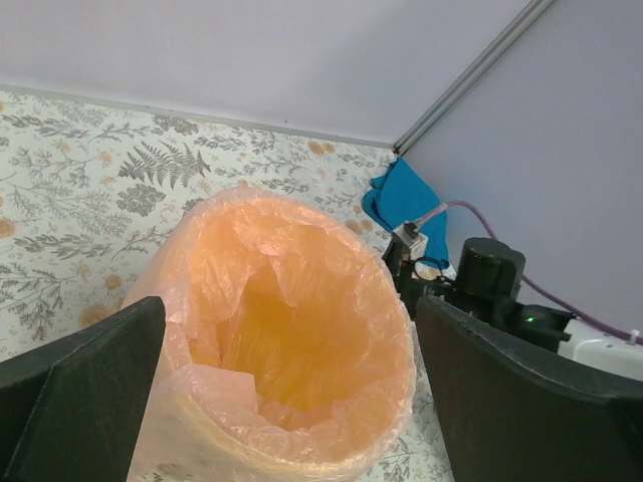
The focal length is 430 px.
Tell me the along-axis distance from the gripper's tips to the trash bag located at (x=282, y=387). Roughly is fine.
About 10 cm
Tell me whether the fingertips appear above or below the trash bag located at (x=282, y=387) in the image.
Above
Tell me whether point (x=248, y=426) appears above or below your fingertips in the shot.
Below
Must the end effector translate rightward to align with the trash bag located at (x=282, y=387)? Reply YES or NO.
NO
